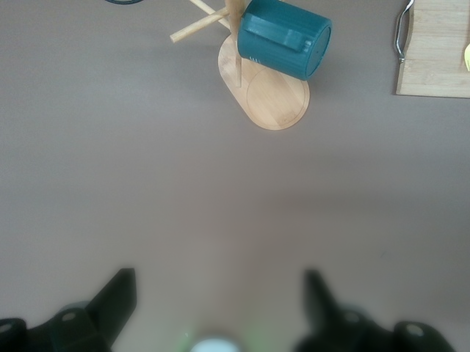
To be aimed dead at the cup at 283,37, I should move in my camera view up.
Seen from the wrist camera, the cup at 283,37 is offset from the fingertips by 6cm right.
